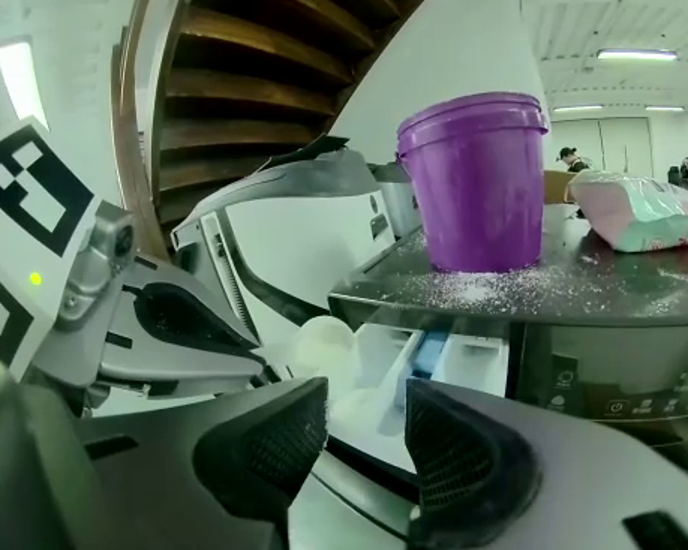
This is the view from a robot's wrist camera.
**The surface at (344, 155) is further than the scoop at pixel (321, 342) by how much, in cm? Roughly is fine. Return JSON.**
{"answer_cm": 41}

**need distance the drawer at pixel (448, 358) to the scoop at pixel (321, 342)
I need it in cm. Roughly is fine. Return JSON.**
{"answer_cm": 12}

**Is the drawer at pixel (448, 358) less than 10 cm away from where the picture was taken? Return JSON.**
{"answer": false}

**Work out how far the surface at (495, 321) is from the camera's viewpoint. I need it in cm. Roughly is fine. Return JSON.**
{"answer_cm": 15}

